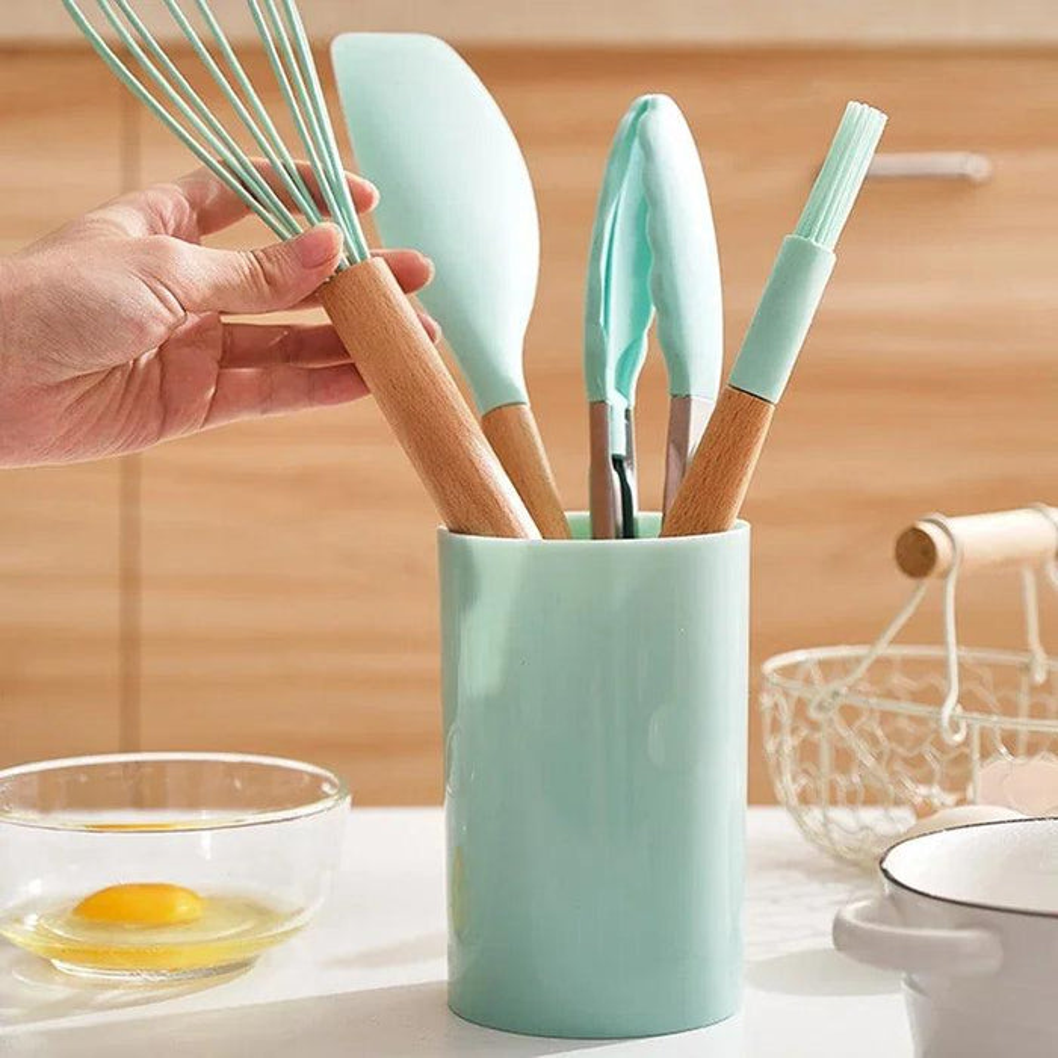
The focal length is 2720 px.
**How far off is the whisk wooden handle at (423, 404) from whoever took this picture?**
approx. 91.7 cm

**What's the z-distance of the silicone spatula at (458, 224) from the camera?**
approx. 97.7 cm

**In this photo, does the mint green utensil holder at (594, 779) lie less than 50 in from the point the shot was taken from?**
yes

